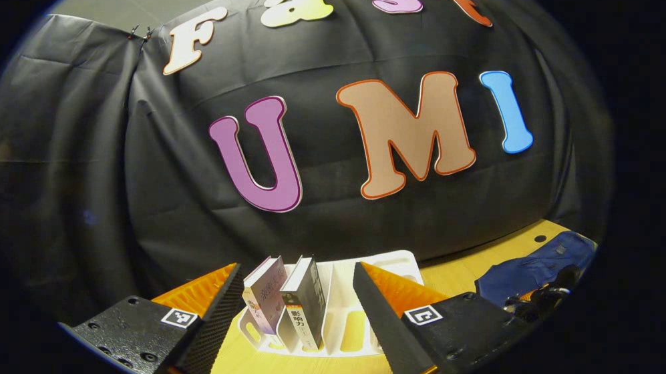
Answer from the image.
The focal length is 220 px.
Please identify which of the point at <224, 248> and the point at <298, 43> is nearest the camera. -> The point at <298, 43>.
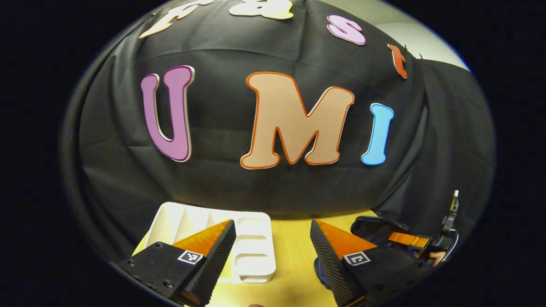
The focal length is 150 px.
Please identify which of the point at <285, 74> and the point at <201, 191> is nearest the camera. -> The point at <285, 74>.
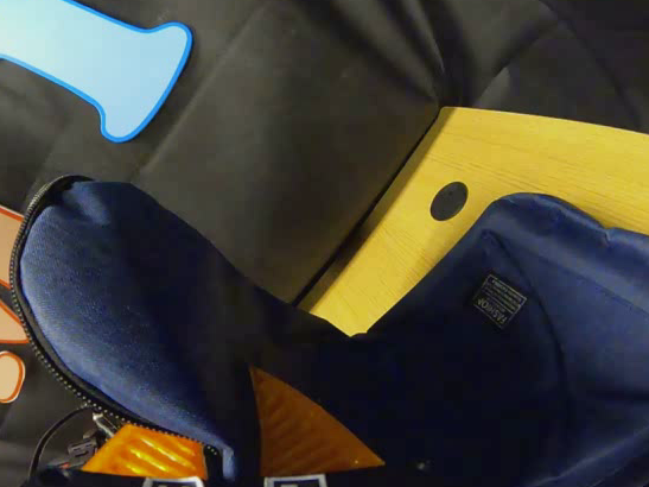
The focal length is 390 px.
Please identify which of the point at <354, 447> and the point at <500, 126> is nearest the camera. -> The point at <354, 447>.
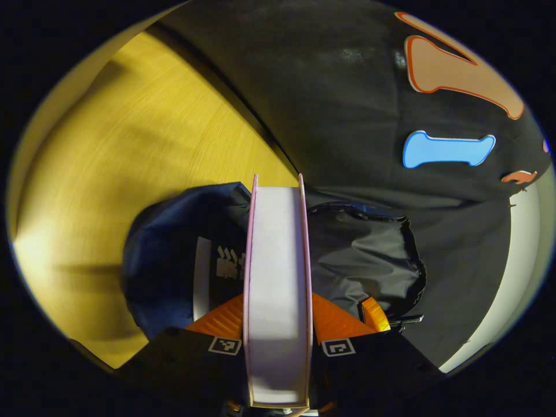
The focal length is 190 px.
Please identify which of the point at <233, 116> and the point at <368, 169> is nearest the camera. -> The point at <233, 116>.
